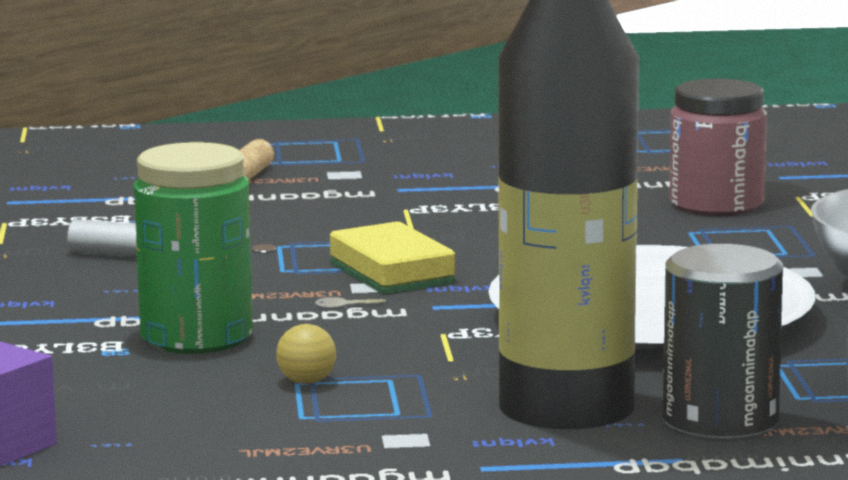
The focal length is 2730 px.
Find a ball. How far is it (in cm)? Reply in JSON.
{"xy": [306, 354], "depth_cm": 180.4}
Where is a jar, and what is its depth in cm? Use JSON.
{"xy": [717, 147], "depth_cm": 218.6}
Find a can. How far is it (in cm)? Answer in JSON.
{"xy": [722, 342], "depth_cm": 169.2}
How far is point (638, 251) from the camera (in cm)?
205.3
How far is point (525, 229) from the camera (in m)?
1.711
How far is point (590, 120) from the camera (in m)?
1.683
